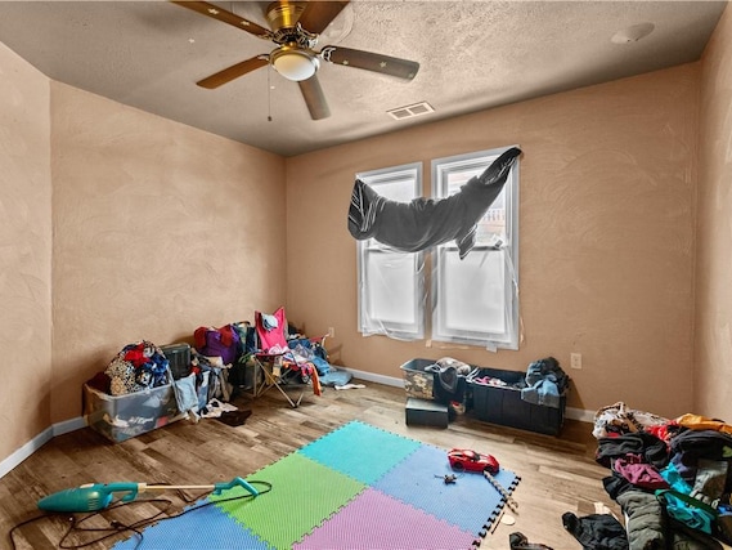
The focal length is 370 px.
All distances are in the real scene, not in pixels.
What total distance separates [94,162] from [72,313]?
3.88 feet

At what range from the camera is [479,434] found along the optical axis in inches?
109

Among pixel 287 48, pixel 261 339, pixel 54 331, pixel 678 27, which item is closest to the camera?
pixel 287 48

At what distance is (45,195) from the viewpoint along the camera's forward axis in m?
2.49

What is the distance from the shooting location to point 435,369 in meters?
3.23

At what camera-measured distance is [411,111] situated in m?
3.24

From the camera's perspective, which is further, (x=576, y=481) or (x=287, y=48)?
(x=576, y=481)

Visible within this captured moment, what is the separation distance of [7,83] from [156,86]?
86 cm

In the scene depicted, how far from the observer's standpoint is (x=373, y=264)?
397 cm

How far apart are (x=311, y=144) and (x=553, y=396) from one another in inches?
132

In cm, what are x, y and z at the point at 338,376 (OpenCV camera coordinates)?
(-30, 111, 398)

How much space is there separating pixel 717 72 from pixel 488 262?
1806mm

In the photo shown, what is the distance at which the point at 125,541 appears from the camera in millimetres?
1622

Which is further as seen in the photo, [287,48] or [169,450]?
[169,450]

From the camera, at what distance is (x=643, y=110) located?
2.69 m

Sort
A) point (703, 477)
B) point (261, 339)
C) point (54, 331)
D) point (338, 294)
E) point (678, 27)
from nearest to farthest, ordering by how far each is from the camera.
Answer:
point (703, 477)
point (678, 27)
point (54, 331)
point (261, 339)
point (338, 294)

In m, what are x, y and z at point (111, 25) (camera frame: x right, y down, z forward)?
(-1.43, -1.40, 1.99)

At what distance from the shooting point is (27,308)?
2323 millimetres

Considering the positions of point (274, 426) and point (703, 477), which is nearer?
point (703, 477)

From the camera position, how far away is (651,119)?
2.67 meters

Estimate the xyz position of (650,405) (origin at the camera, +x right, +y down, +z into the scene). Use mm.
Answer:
(2043, 938, 2731)

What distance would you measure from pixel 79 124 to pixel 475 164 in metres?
3.26

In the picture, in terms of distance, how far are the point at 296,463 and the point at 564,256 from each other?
8.31 feet
